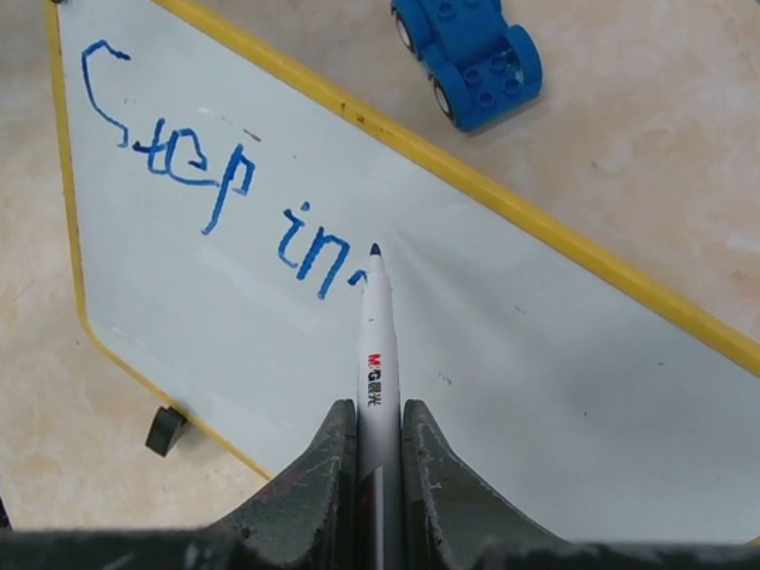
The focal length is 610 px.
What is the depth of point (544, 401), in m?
0.197
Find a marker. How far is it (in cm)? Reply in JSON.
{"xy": [378, 397], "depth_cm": 13.8}
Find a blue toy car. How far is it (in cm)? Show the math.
Position in the image: (474, 51)
Endpoints: (425, 66), (505, 21)
Span in pixels = √((505 − 425)² + (66 − 21)²) = 92 px
Actual span ≈ 5.0 cm
Depth = focal length × actual span ÷ span in pixels = 610 × 5.0 ÷ 92 = 33.2 cm
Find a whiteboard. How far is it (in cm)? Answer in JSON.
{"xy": [611, 409], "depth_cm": 18.5}
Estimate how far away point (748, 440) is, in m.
0.167
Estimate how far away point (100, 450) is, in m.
0.355
